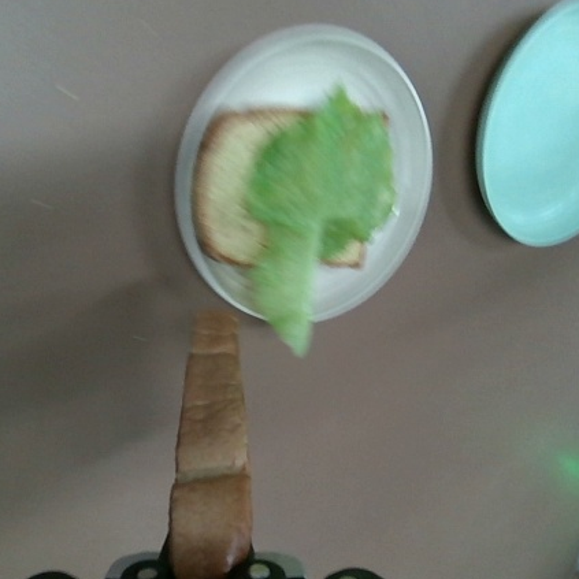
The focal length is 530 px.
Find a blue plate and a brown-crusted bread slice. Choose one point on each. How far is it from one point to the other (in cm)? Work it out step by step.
Blue plate: pixel (571, 99), depth: about 46.0 cm
Brown-crusted bread slice: pixel (230, 234), depth: about 36.1 cm
Gap in the image plane: about 32.6 cm
Depth gap = 46.0 - 36.1 = 9.9 cm
Total distance = sqrt(gap in the image plane^2 + depth gap^2) = sqrt(32.6^2 + 9.9^2) = 34.1 cm
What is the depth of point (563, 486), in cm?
74.4
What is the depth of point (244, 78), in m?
0.337
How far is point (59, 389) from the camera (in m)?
0.377
